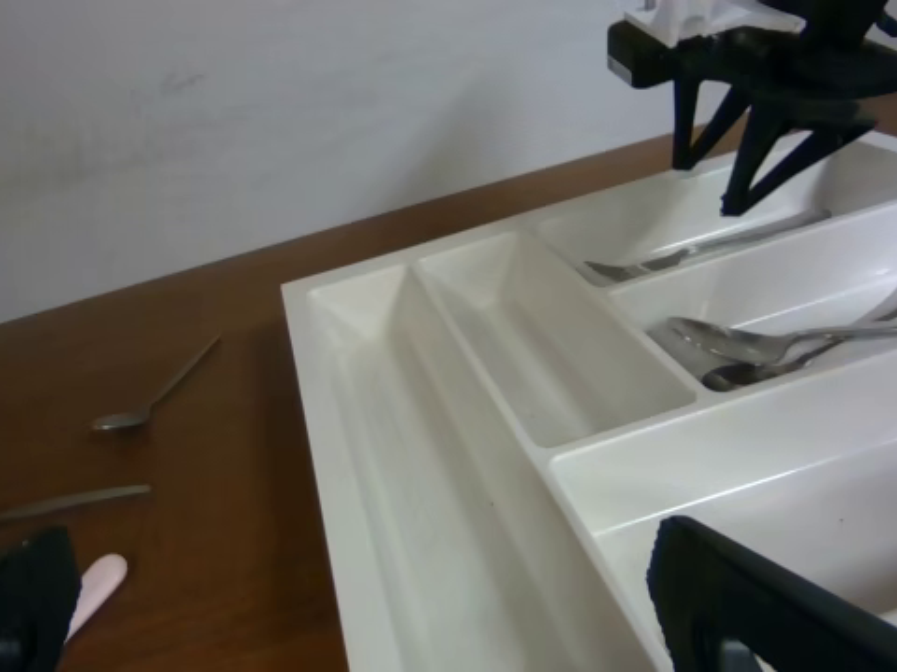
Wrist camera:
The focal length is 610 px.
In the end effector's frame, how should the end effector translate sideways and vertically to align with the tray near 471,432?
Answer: Right: 2.2 in and down: 4.5 in.
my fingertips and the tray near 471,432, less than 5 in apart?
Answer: No.
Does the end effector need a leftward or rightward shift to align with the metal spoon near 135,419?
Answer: left
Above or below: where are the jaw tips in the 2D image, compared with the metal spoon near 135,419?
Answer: Below.
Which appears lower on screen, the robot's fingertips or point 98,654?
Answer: Point 98,654.
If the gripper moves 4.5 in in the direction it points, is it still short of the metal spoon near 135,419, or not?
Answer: Yes.
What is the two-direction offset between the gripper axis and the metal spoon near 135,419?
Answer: Left: 6.3 in and down: 6.4 in.
